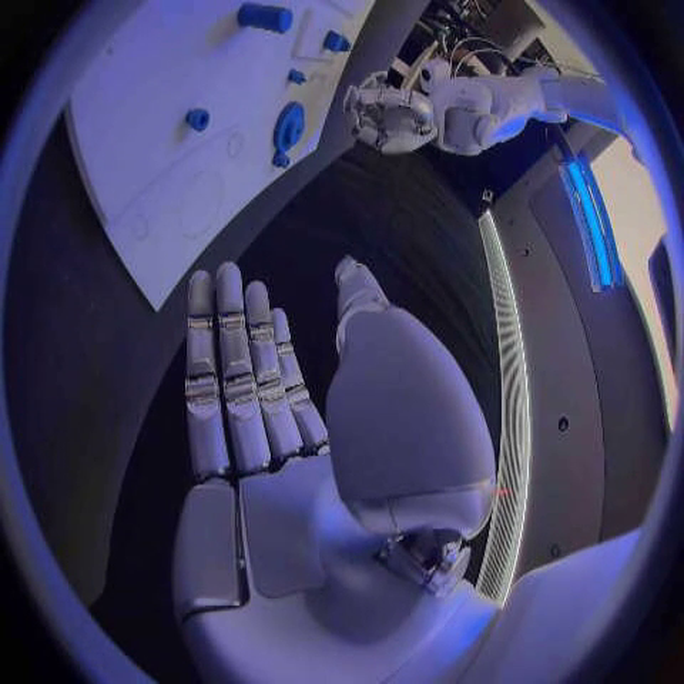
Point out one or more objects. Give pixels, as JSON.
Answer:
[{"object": "blue glowing bar", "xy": [587, 200]}]

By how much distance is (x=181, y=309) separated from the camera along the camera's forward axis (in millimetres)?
219

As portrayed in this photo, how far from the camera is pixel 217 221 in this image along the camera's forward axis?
0.632ft

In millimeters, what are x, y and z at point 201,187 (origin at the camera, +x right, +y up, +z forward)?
(-133, 120, 137)

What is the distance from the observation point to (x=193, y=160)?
10.8 centimetres

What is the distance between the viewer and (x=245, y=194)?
219 mm

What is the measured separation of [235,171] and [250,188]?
0.168ft

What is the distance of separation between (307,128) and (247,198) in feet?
0.50

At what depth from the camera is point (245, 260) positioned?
333 millimetres

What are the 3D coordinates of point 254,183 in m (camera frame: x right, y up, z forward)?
(-0.118, 0.179, 0.223)

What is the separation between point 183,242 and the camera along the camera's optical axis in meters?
0.15

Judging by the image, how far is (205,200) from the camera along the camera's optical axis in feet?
0.50

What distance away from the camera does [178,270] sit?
0.16m
